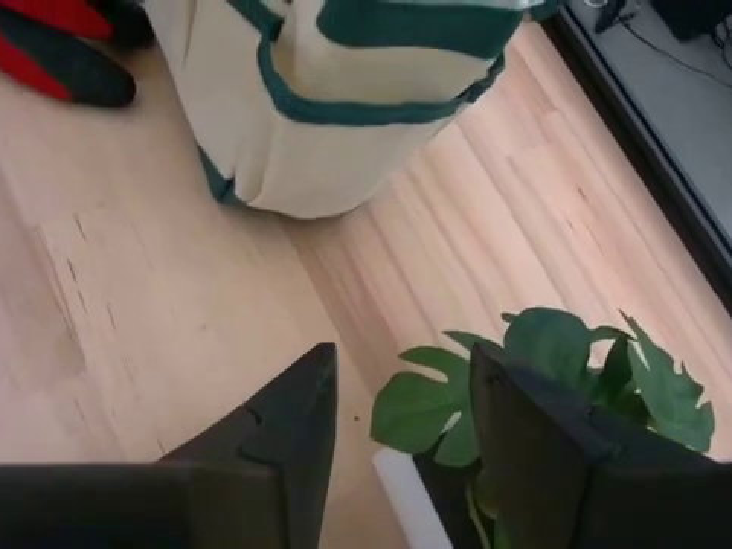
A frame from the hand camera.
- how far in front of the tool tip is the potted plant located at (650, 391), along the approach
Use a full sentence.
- To be level with the potted plant located at (650, 391), the gripper must still advance 0.034 m.
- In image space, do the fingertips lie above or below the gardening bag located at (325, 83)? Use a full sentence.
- The fingertips appear below the gardening bag located at (325, 83) in the photo.
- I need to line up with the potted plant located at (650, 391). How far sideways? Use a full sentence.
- For the fingers to line up with the potted plant located at (650, 391), the hand should shift 0.079 m to the right.
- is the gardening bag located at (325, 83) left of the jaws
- yep
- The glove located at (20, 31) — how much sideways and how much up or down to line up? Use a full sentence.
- To center the glove located at (20, 31) on the tool axis, the gripper moves 0.167 m to the left and 0.082 m up.
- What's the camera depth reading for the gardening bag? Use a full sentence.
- The estimated depth of the gardening bag from the camera is 0.170 m.
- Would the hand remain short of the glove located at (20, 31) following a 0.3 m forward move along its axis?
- nope
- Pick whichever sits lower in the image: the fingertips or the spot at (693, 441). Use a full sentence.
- The spot at (693, 441) is lower in the image.
